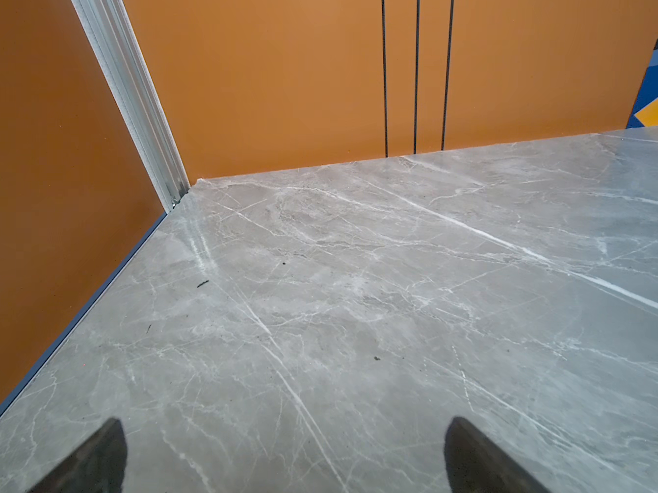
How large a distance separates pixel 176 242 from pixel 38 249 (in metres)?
0.137

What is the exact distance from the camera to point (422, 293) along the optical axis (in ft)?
0.857

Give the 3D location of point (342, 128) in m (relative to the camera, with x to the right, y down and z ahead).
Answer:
(0.016, -0.155, 0.473)

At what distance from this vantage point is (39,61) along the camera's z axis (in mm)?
316

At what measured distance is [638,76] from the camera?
16.59 inches

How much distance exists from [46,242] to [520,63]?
0.565m

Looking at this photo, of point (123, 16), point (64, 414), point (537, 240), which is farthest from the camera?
point (123, 16)

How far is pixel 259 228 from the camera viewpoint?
0.364 m

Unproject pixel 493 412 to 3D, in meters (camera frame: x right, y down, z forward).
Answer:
(0.086, 0.083, 0.188)

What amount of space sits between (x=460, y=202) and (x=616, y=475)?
0.762ft

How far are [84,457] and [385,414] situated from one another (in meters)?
0.156

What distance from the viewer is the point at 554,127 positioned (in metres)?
0.455

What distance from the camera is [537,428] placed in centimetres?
18.1

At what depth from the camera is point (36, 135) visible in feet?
1.018

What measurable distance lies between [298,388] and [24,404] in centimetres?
20.7

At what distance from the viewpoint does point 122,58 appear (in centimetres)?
40.7

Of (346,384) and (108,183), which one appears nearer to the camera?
(346,384)

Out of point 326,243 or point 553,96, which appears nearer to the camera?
point 326,243

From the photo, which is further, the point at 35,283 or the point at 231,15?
the point at 231,15

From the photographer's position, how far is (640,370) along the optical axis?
201 mm

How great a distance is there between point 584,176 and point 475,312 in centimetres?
21.5

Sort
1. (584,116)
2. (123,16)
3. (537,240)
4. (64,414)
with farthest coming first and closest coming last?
(584,116)
(123,16)
(537,240)
(64,414)

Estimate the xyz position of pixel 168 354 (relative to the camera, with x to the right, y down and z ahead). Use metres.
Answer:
(-0.125, 0.078, 0.241)
